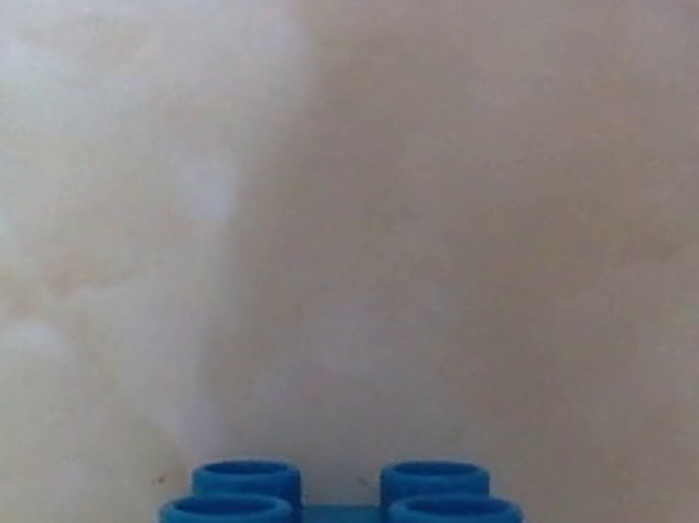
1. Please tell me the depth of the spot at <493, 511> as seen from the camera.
Approximately 7.3 cm.
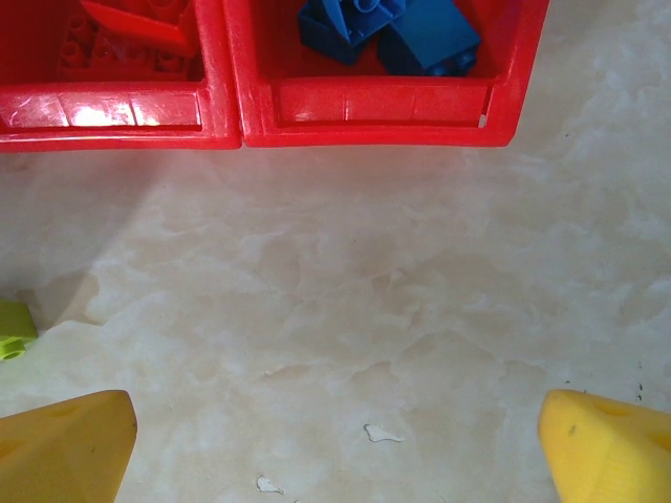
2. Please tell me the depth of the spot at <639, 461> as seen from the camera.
Approximately 6.5 cm.
